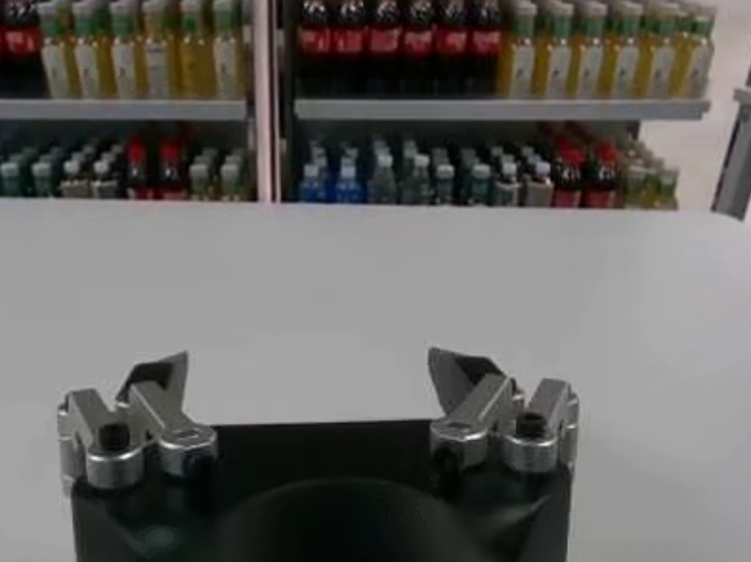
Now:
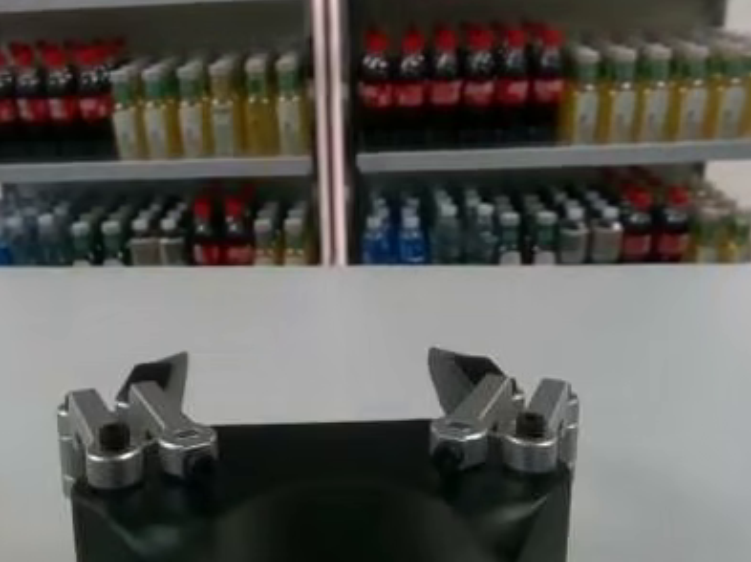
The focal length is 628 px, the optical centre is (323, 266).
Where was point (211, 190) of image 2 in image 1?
[146, 134]
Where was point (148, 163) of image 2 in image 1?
[79, 102]
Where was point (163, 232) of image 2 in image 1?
[96, 175]
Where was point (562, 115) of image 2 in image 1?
[500, 68]
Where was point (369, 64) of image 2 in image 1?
[309, 7]
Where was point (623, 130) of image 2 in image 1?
[559, 86]
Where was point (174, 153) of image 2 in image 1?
[107, 93]
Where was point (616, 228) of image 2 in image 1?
[547, 183]
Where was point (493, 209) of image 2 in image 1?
[430, 160]
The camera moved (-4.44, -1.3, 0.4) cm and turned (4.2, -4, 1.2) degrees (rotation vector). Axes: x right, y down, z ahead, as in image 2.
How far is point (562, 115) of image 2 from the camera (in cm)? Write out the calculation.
In image 1: (500, 68)
Lens distortion: small
Without the rotation = (500, 68) rotated by (-4.2, 4, -1.2) degrees = (540, 110)
Parallax in x = 540 - 562 = -22 px
Pixels from centre = 540 - 323 = 217 px
Depth = (focal length · move right - pixels from centre · move ahead) / parallax = (628 · (-4.44) - 217 · 0.4) / (-22) = (-2788.32 - 86.8) / (-22) = -2875.12 / (-22) = 130.7 cm
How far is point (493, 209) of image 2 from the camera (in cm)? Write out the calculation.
In image 1: (430, 160)
Lens distortion: small
Without the rotation = (430, 160) rotated by (-4.2, 4, -1.2) degrees = (473, 203)
Parallax in x = 473 - 493 = -20 px
Pixels from centre = 473 - 323 = 150 px
Depth = (focal length · move right - pixels from centre · move ahead) / parallax = (628 · (-4.44) - 150 · 0.4) / (-20) = (-2788.32 - 60) / (-20) = -2848.32 / (-20) = 142.4 cm
